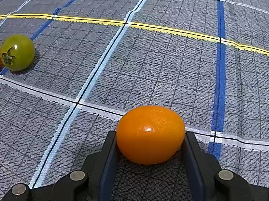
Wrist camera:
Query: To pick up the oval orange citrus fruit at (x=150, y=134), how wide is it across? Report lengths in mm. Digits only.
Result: 37
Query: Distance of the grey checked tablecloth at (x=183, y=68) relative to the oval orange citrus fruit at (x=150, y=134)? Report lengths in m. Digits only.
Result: 0.086
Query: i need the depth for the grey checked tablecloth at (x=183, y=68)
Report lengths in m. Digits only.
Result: 0.170
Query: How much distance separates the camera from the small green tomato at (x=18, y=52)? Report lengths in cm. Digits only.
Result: 15.0
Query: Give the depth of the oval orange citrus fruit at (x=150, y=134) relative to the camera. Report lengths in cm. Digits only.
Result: 9.9
